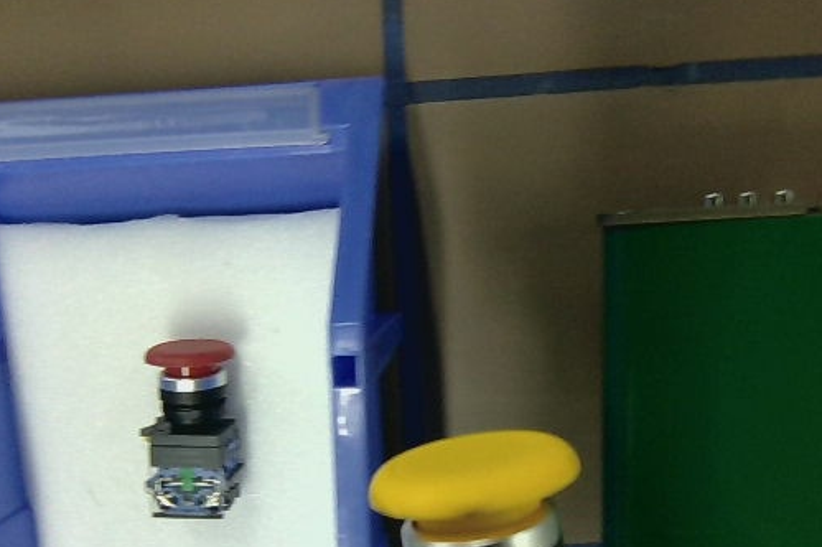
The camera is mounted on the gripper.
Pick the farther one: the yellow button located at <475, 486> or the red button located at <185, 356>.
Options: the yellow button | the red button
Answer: the red button
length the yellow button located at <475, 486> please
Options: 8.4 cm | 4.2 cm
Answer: 4.2 cm
